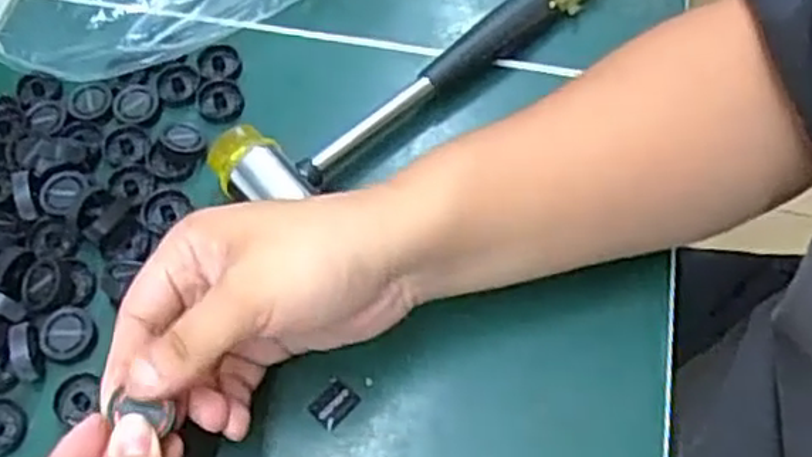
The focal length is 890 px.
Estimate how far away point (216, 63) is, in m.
0.502
